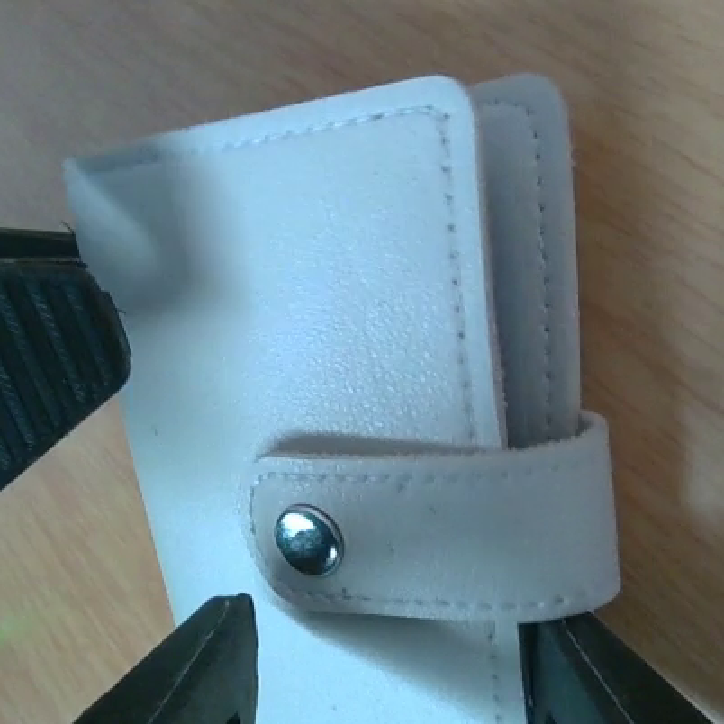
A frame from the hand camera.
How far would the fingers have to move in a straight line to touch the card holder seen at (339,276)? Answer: 0.049 metres in a straight line.
